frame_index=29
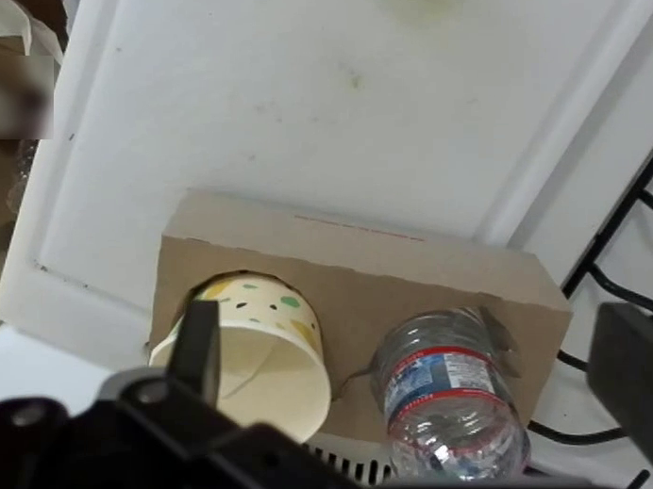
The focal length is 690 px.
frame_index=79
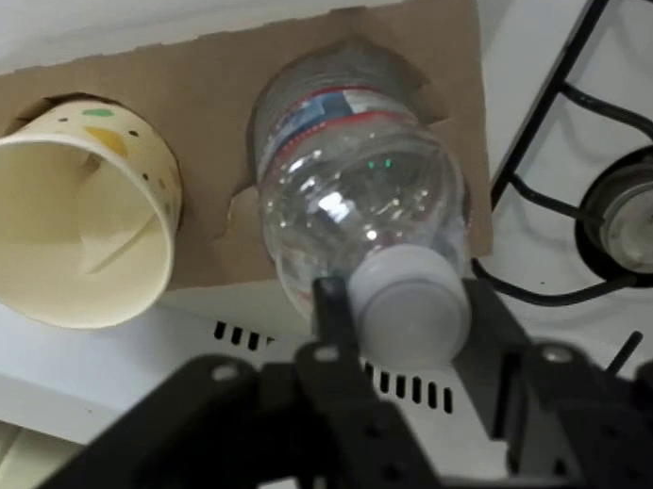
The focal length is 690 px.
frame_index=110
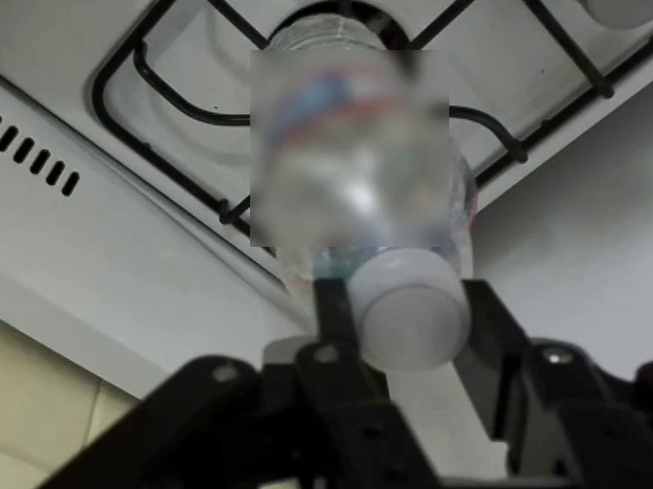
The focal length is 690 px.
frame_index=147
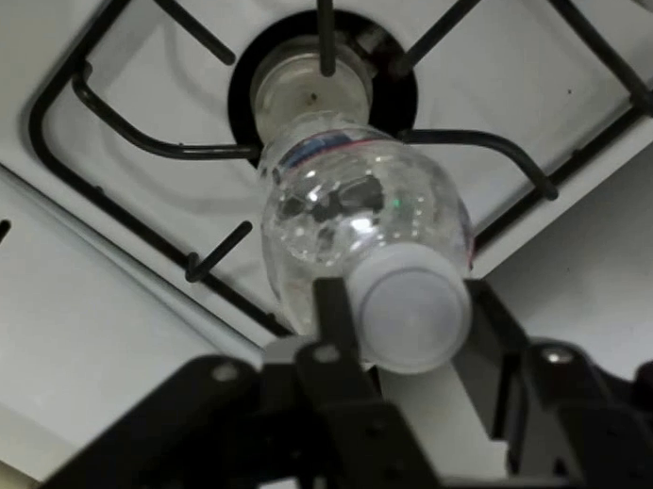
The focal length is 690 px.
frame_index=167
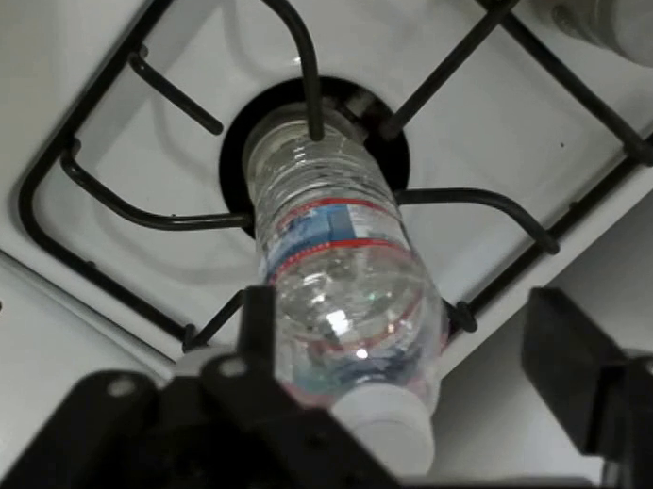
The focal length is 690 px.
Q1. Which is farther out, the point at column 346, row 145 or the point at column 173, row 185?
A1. point at column 173, row 185

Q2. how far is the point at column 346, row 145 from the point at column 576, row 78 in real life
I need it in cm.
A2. 11

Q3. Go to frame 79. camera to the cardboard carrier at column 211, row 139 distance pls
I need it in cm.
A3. 26

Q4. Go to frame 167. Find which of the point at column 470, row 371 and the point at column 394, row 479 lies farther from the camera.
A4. point at column 470, row 371

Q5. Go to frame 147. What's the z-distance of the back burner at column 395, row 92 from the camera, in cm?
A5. 37

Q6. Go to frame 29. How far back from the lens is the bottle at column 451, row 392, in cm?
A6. 31

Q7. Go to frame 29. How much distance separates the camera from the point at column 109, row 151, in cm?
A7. 41

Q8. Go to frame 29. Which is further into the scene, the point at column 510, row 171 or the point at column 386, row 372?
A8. point at column 510, row 171

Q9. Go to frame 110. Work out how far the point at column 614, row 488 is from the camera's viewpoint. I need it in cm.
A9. 9

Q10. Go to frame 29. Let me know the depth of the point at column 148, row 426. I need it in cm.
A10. 10

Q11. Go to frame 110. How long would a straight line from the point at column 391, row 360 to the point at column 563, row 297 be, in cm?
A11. 39

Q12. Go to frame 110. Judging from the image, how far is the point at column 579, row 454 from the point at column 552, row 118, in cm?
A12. 40

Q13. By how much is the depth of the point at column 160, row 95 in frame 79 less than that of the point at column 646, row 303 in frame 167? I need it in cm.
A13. 16

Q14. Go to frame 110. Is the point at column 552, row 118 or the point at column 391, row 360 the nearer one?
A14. point at column 391, row 360

